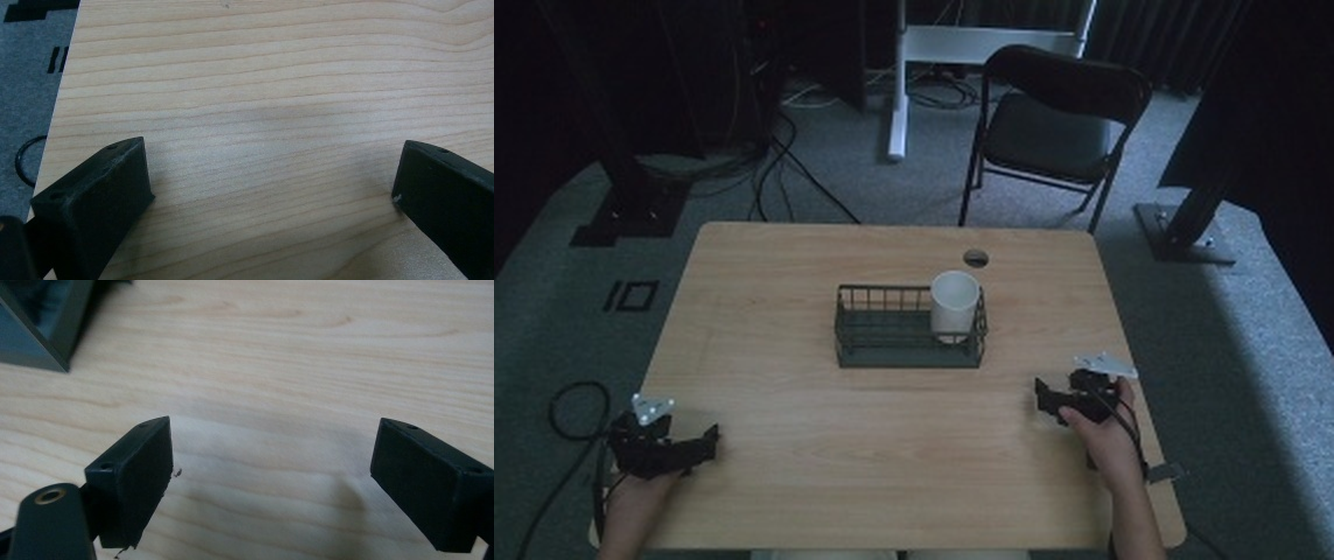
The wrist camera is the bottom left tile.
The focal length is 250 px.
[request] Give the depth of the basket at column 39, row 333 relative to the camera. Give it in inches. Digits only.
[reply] 5
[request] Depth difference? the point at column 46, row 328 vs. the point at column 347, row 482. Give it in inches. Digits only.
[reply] 1
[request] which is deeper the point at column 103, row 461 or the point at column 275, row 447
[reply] point at column 275, row 447
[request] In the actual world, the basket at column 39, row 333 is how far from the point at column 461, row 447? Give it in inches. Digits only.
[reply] 9
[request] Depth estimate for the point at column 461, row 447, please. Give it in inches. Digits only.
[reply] 5
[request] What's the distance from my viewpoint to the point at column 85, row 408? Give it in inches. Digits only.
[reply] 5
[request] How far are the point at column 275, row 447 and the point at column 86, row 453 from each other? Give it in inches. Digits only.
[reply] 4
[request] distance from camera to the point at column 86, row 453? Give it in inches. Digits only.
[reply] 5
